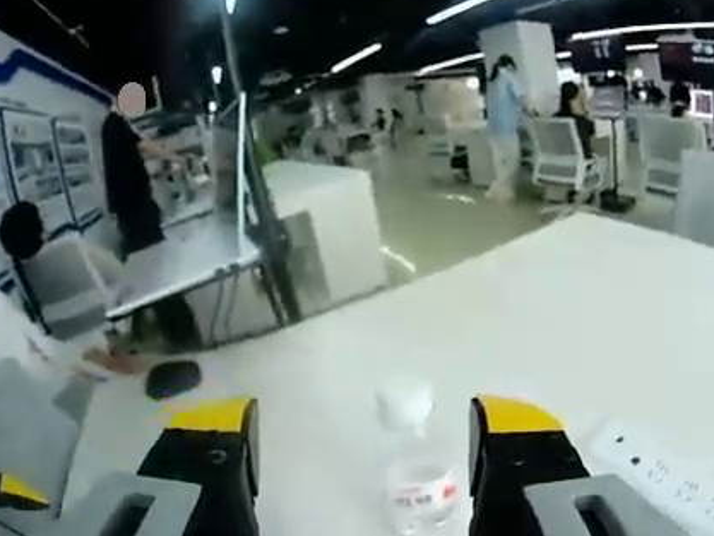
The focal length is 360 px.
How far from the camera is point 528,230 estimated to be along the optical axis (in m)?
2.79

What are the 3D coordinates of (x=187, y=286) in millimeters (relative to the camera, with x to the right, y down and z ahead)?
(-257, 32, 509)

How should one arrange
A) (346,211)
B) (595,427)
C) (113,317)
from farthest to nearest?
1. (346,211)
2. (113,317)
3. (595,427)

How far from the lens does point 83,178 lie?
10.184 feet

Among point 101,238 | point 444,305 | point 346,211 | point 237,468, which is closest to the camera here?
point 237,468

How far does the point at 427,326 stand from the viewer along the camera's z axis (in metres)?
0.55

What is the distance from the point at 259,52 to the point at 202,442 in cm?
541.4

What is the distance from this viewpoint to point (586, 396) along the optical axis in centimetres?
33.9

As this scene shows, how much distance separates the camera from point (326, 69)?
4648mm

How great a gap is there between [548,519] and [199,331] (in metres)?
2.21

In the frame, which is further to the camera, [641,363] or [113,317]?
[113,317]

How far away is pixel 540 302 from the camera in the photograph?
53.7 cm

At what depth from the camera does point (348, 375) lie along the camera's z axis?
0.48 metres

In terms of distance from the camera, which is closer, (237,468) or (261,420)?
(237,468)

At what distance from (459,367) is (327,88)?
511.6cm

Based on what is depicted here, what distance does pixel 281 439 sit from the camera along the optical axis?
38.5 centimetres

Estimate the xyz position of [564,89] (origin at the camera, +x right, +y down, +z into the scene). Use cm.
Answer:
(168.6, -140.2, 232.2)

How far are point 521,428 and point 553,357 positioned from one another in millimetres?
399

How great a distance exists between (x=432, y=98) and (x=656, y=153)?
135.07 inches

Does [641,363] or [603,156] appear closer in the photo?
[641,363]

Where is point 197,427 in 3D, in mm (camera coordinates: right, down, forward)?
(-41, 42, 82)

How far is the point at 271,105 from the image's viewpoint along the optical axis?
15.277 feet

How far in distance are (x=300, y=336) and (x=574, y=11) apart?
5.93 meters
